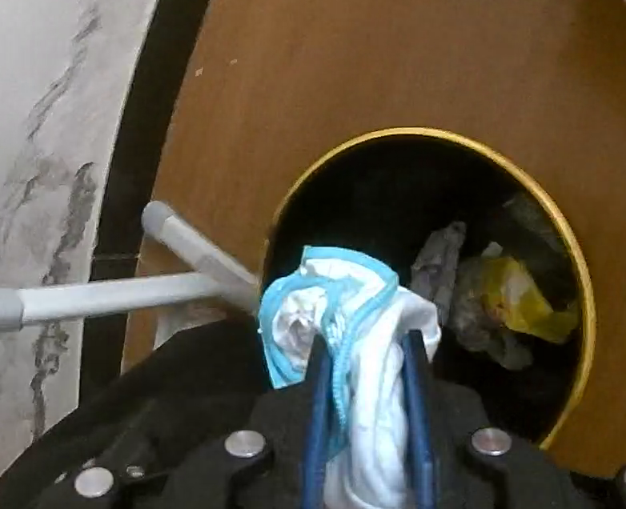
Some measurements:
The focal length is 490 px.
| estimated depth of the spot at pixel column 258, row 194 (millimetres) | 731 |
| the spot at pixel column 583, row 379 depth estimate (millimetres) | 236 |
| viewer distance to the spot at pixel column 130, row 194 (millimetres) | 886 |
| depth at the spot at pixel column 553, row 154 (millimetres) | 473 |
